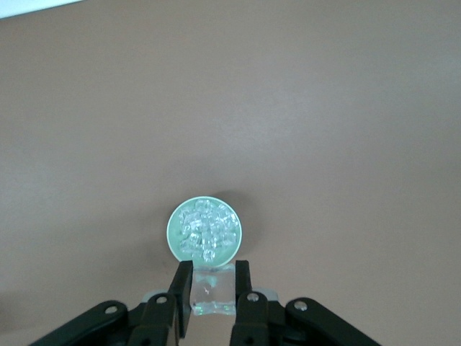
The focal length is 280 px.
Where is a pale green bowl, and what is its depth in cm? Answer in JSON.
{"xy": [223, 257], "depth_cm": 50.7}
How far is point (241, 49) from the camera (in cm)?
52.9
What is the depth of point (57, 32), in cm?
52.5
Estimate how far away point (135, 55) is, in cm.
52.8
